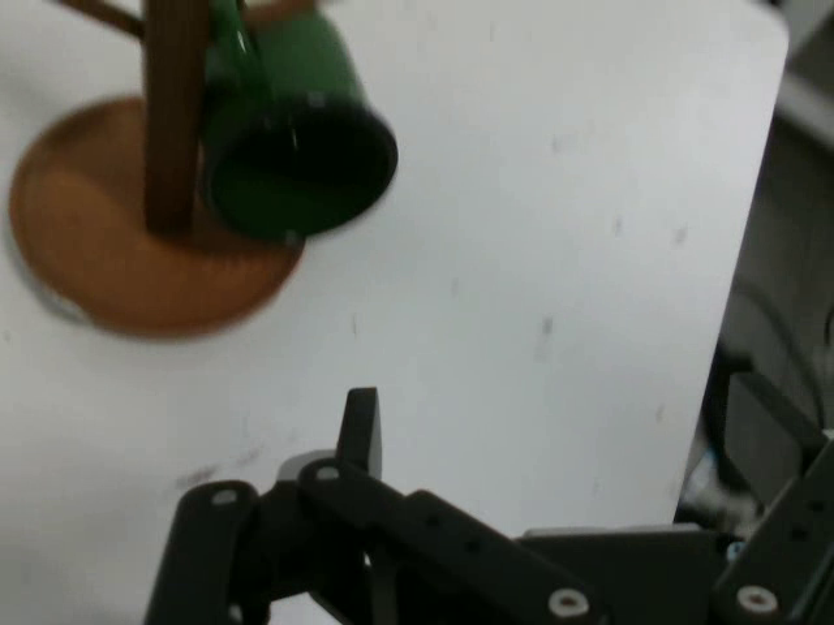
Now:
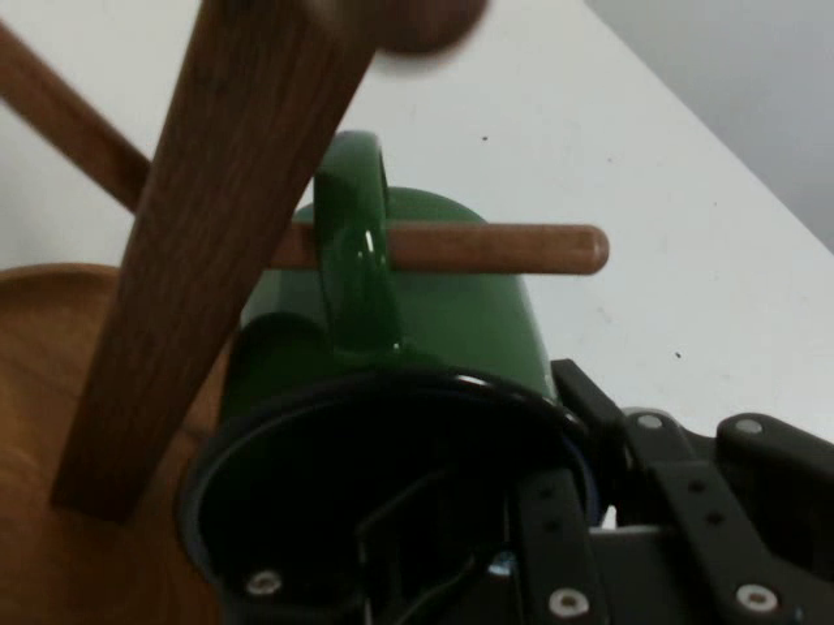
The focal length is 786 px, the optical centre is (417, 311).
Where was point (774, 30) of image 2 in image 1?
out of view
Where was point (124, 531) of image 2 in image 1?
[190, 236]
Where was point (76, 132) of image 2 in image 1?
[107, 19]
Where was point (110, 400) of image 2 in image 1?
[162, 151]
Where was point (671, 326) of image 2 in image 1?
[482, 27]
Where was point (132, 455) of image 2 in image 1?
[181, 182]
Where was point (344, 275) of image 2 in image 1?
[248, 42]
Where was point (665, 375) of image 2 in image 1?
[484, 63]
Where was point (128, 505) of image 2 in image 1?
[188, 218]
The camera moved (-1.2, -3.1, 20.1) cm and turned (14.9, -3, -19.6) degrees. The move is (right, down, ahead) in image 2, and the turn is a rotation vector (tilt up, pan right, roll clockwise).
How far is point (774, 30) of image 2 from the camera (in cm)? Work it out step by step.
In image 1: out of view, so can't triangulate
Depth by eye ≈ 75.6 cm
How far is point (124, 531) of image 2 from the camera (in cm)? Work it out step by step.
In image 1: (190, 236)
Lens distortion: small
Without the rotation = (190, 236) rotated by (-14.9, 3, 19.6) degrees = (237, 373)
Parallax in y = 373 - 531 = -158 px
Pixels from centre = 373 - 311 = 62 px
Depth = (focal length × move down - pixels from centre × move ahead) / parallax = (786 × (-3.1) - 62 × 20.1) / (-158) = (-2436.6 - 1246.2) / (-158) = -3682.8 / (-158) = 23.3 cm
